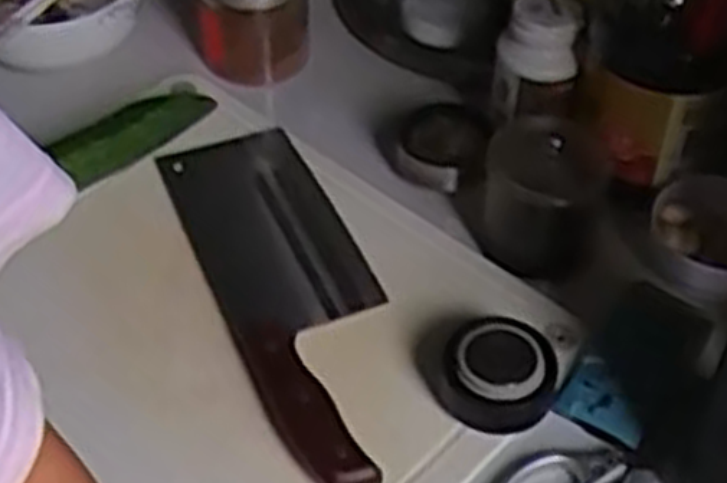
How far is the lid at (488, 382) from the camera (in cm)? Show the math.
Edges: (435, 376), (558, 375)
Real span ≈ 7.2 cm
Apparent span = √((558 - 435)² + (376 - 375)²) = 123 px
Focal length ≈ 1150 px
Depth = focal length × real span / apparent span = 1150 × 7.2 / 123 = 67.3 cm
